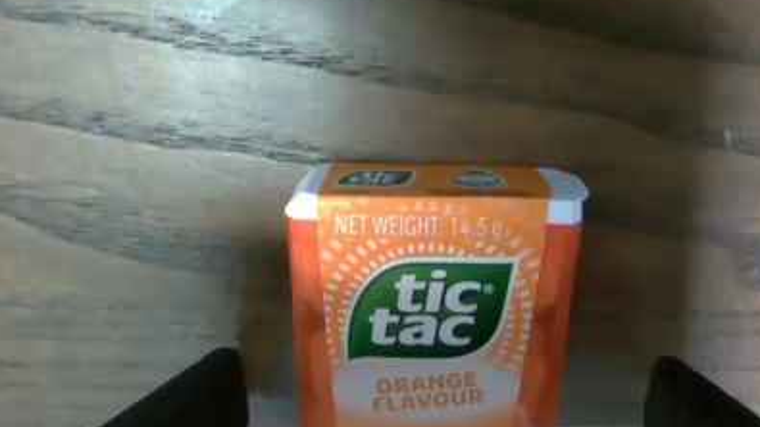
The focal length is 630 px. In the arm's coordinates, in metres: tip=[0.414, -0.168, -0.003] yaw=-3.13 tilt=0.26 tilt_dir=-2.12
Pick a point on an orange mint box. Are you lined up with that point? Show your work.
Orange mint box: pixel (431, 337)
Where the gripper would land: (434, 395)
Error right in the image: about -0.002 m
Error up in the image: about 0.018 m
Image right, in the arm's axes = (cos(yaw), sin(yaw)) = (cos(-3.13), sin(-3.13)) = (-1.000, -0.012)
Image up, in the arm's axes = (-sin(yaw), cos(yaw)) = (0.012, -1.000)
Move = error right * image right + error up * image up = -0.002 * (-1.000, -0.012) + 0.018 * (0.012, -1.000) = (0.002, -0.018) m
New position = tip + move = (0.414, -0.168) + (0.002, -0.018) = (0.416, -0.186) m
Length of the move = sqrt(0.002^2 + (-0.018)^2) = 0.018 m
Lined up (within 0.02 m)? 0.018 < 0.02, so yes
